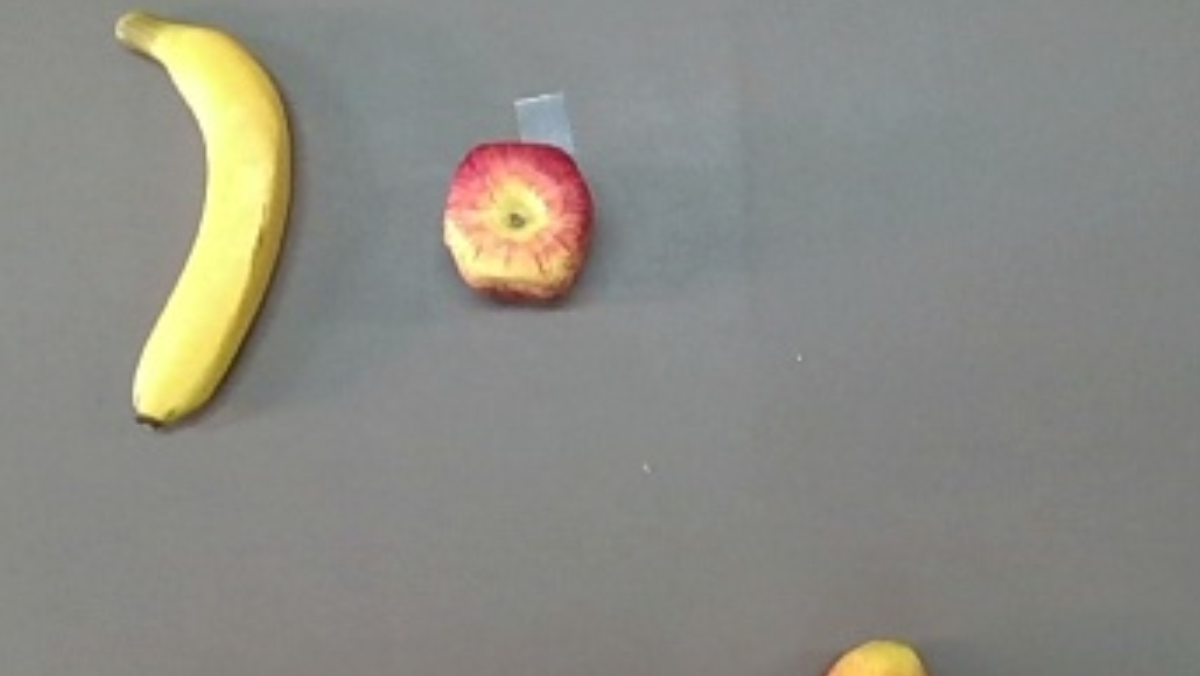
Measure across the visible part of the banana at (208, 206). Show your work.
Physical size ≈ 16.5 cm
Endpoints: (200, 26), (217, 386)
Apparent size = √((217 - 200)² + (386 - 26)²) = 360 px
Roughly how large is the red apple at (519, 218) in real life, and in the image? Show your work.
Physical size ≈ 6.8 cm
Endpoints: (519, 141), (519, 299)
Apparent size = 299 - 141 = 158 px
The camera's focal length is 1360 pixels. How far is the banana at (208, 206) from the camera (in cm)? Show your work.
Distance = focal length × physical size / apparent size = 1360 × 16.5 / 360 = 62.3 cm
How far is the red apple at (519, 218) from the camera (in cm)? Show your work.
Distance = focal length × physical size / apparent size = 1360 × 6.8 / 158 = 58.5 cm
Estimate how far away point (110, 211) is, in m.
0.65
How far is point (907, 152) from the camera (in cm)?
63.7
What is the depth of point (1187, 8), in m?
0.63
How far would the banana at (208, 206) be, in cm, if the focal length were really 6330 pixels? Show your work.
Distance = focal length × physical size / apparent size = 6330 × 16.5 / 360 = 290.1 cm
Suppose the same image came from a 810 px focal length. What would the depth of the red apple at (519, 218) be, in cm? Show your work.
Distance = focal length × physical size / apparent size = 810 × 6.8 / 158 = 34.9 cm
